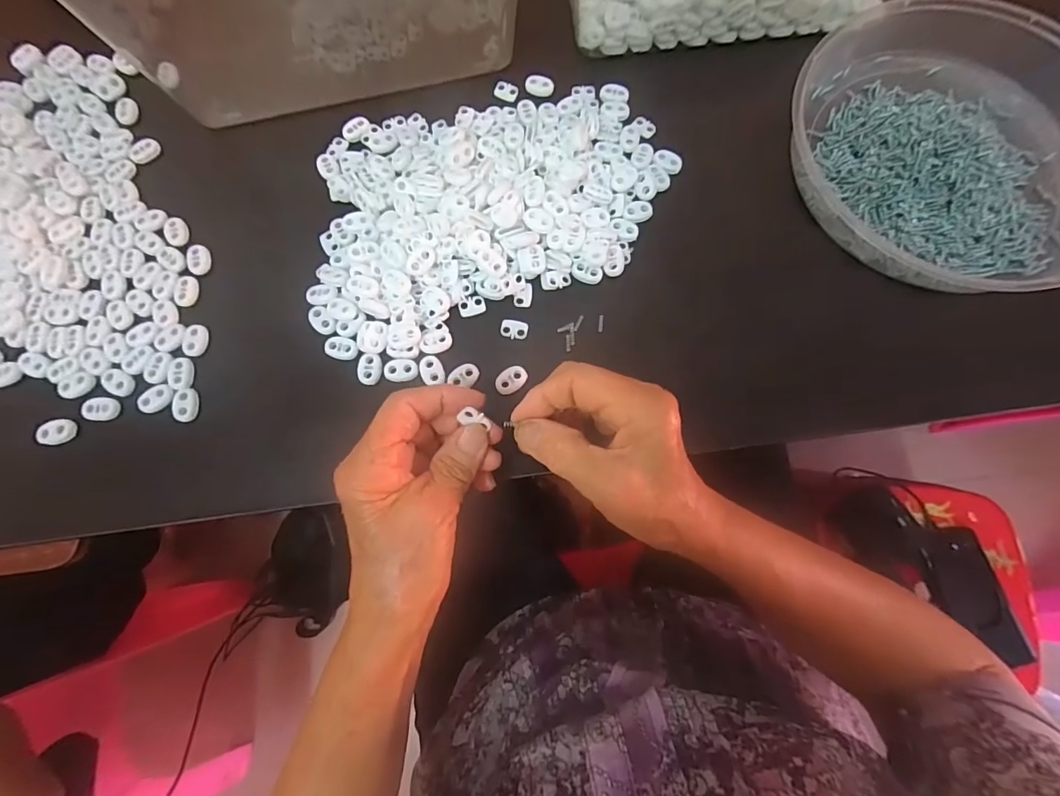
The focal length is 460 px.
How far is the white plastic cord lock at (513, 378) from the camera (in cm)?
30.7
